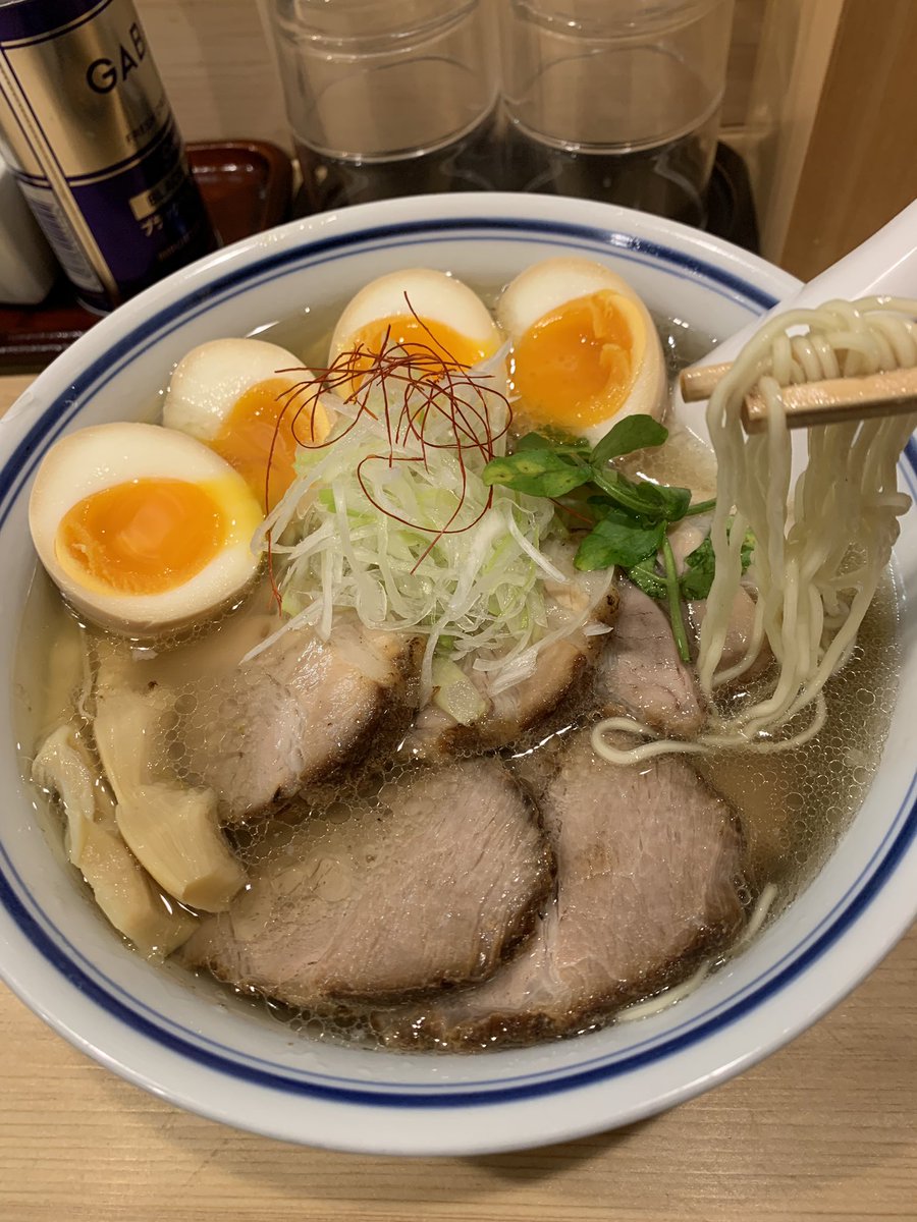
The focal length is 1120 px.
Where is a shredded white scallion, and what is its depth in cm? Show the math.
Position in the image: (416, 538)
Edges: (299, 454), (564, 633)
Size in the image = sqrt((564 - 299)^2 + (633 - 454)^2) = 320 px
True size ≈ 7.3 cm
Depth = focal length * true size / size in the image = 1120 * 7.3 / 320 = 25.6 cm
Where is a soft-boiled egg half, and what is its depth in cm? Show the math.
Position in the image: (143, 526)
Edges: (36, 478), (251, 578)
Size in the image = sqrt((251 - 36)^2 + (578 - 478)^2) = 237 px
True size ≈ 5.6 cm
Depth = focal length * true size / size in the image = 1120 * 5.6 / 237 = 26.5 cm
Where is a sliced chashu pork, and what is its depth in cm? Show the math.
Position in the image: (603, 908)
Edges: (464, 1047), (713, 794)
Size in the image = sqrt((713 - 464)^2 + (1047 - 794)^2) = 355 px
True size ≈ 7.4 cm
Depth = focal length * true size / size in the image = 1120 * 7.4 / 355 = 23.3 cm
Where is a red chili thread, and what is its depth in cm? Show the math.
Position in the image: (414, 415)
Edges: (274, 433), (508, 403)
Size in the image = sqrt((508 - 274)^2 + (433 - 403)^2) = 236 px
True size ≈ 5.8 cm
Depth = focal length * true size / size in the image = 1120 * 5.8 / 236 = 27.5 cm
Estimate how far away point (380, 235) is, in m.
0.303
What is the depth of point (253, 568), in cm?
27.0
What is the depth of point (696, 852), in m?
0.240
